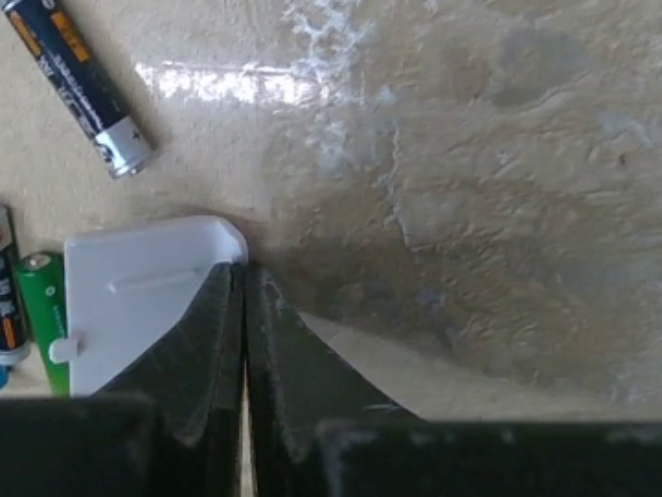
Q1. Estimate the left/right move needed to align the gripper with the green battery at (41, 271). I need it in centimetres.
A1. 4.7 centimetres to the left

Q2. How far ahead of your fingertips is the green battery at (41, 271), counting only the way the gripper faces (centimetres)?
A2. 1.0 centimetres

